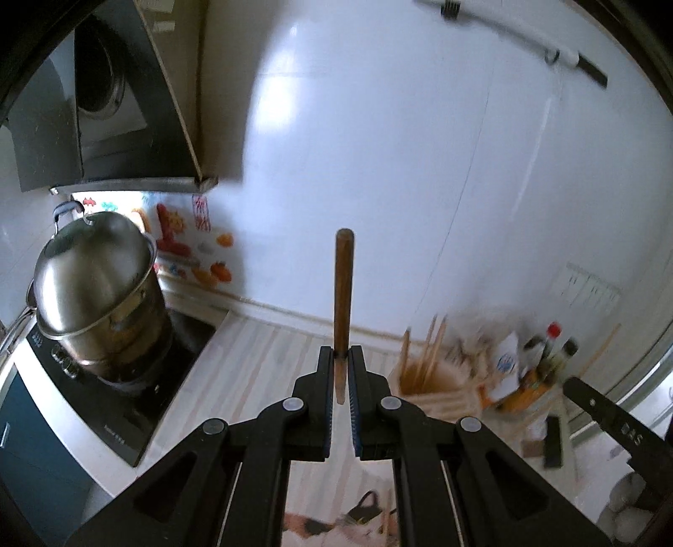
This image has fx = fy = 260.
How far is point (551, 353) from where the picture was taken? About 36.7 cm from the camera.
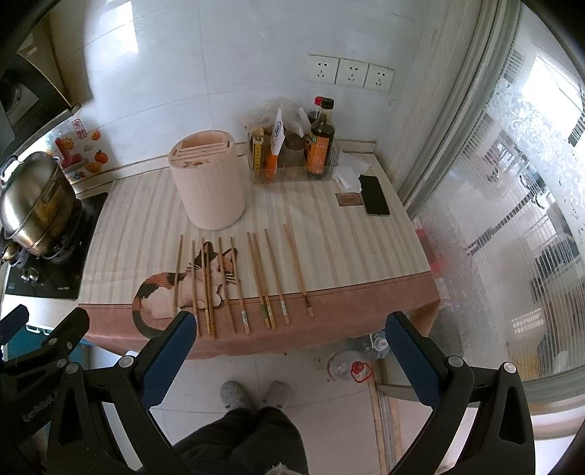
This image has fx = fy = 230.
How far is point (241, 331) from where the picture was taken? About 41.7 cm from the camera.
